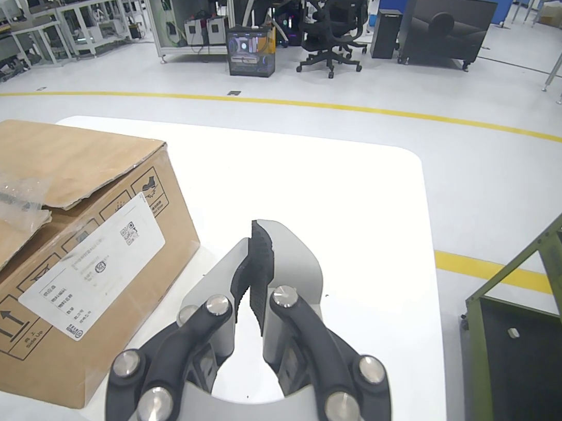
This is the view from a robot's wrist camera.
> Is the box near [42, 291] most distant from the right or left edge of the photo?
Right.
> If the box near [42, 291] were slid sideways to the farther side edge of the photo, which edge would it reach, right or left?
Right.
